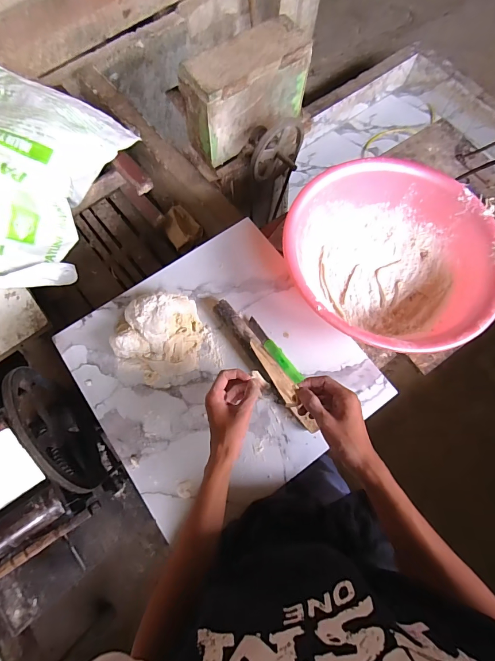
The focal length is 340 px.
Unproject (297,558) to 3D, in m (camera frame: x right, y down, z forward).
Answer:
(0.058, 0.263, 0.395)

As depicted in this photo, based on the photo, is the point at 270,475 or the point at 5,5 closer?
the point at 270,475

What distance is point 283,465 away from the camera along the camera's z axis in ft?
2.03

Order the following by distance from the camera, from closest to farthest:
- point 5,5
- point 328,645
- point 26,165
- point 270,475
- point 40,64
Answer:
point 328,645
point 270,475
point 26,165
point 5,5
point 40,64

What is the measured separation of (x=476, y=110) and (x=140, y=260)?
2002 millimetres

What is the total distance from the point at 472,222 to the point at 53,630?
5.431ft

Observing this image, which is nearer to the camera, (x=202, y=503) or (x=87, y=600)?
(x=202, y=503)

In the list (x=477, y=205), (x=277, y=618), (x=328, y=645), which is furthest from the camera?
(x=477, y=205)

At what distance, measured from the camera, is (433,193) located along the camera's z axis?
72.4 centimetres

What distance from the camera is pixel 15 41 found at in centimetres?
112.6

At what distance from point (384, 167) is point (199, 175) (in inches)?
22.82

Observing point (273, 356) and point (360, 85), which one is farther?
point (360, 85)

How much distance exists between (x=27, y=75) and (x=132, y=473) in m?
1.41

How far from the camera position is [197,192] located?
41.53 inches

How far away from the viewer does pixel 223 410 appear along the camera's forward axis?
482mm

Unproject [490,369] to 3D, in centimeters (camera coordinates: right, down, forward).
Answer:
(113.9, 18.5, 160.9)

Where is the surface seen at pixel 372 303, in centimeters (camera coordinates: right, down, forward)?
(26.6, -5.8, 72.7)

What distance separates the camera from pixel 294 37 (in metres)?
0.88

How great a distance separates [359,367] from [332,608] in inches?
17.19

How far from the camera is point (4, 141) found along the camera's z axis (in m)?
0.86

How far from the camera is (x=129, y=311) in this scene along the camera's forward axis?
64.5 cm

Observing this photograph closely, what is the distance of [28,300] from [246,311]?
634 mm

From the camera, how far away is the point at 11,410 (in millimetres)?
516
